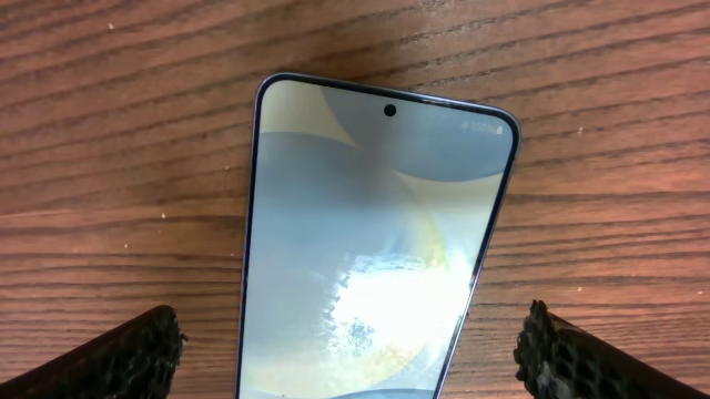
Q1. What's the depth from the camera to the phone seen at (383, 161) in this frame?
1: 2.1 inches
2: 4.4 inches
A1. 2

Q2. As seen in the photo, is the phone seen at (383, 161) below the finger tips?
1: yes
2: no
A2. 2

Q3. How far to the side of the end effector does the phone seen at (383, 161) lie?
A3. 0.4 inches to the right

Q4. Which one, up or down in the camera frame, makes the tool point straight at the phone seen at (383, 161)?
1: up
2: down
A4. 1

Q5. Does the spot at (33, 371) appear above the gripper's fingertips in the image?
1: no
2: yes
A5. 1

